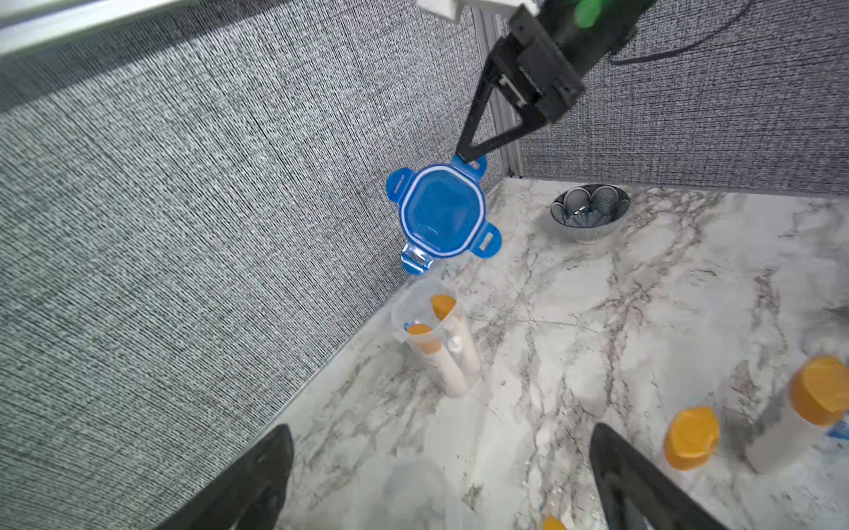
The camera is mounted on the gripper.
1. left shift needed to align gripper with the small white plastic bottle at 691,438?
No.
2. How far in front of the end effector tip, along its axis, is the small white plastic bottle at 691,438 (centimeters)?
About 6.2 cm.
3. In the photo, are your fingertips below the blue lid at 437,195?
Yes.
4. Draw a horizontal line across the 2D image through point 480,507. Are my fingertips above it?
Yes.
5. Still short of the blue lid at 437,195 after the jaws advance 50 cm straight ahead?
No.
